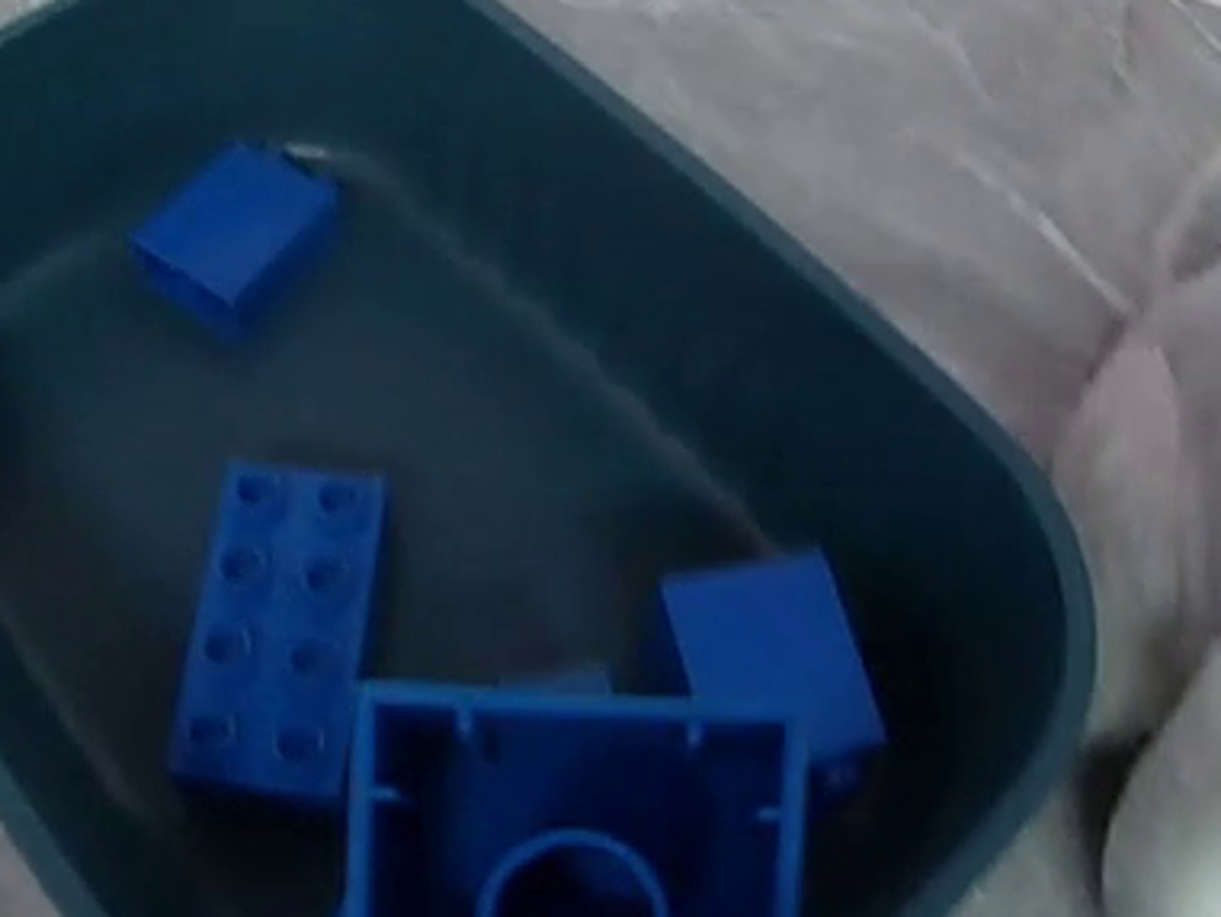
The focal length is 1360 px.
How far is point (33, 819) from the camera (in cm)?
17.2
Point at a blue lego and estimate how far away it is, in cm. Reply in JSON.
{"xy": [245, 226], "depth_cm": 29.5}
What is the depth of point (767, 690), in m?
0.227
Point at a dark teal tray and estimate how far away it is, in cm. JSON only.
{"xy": [600, 373], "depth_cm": 29.2}
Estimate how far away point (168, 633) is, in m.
0.257
